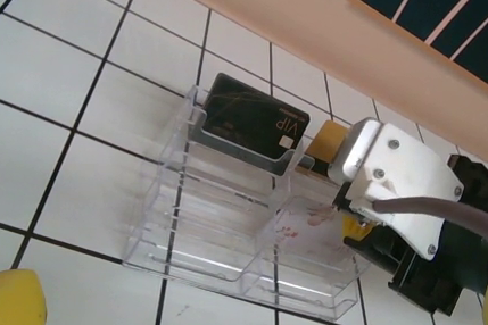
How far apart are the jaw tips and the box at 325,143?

28.7 cm, roughly.

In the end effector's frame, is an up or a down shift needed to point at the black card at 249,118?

It's down.

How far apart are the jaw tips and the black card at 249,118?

25.6 cm, roughly.

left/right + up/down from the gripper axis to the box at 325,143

Move the gripper 5.3 cm right and 10.5 cm down.

